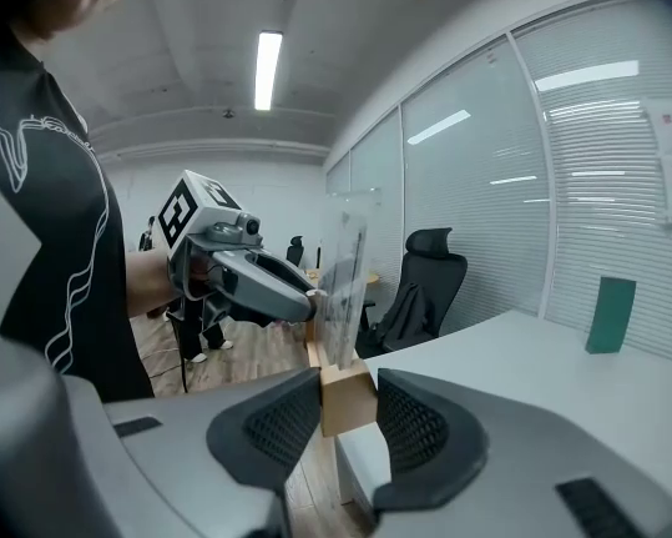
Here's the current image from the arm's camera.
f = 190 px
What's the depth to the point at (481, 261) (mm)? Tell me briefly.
In camera coordinates, the point at (481, 261) has a depth of 914 mm.
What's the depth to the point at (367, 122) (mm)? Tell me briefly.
In camera coordinates, the point at (367, 122) has a depth of 1949 mm.
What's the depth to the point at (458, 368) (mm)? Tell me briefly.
In camera coordinates, the point at (458, 368) has a depth of 391 mm.
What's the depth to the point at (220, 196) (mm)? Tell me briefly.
In camera coordinates, the point at (220, 196) has a depth of 182 mm.
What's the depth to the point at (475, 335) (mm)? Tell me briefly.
In camera coordinates, the point at (475, 335) has a depth of 542 mm.
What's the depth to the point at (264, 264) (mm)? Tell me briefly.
In camera coordinates, the point at (264, 264) has a depth of 206 mm.
